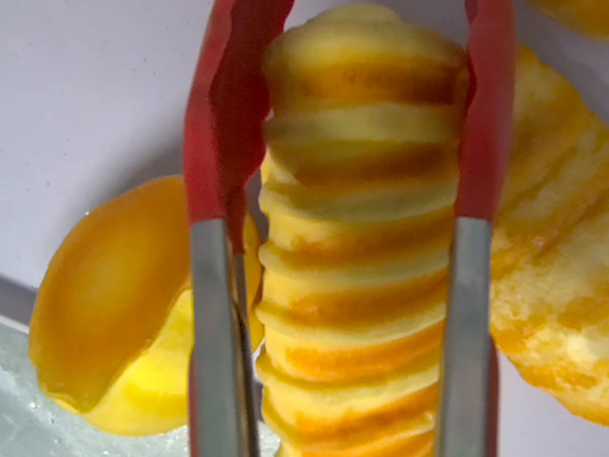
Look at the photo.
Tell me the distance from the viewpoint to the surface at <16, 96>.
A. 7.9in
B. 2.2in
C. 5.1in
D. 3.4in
A
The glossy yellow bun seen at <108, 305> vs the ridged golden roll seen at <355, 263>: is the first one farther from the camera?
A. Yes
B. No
A
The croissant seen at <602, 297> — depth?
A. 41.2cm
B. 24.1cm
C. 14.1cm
C
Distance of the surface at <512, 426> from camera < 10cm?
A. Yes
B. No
B
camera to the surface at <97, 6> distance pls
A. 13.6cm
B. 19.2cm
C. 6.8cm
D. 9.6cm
B
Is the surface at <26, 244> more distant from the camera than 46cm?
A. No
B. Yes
A
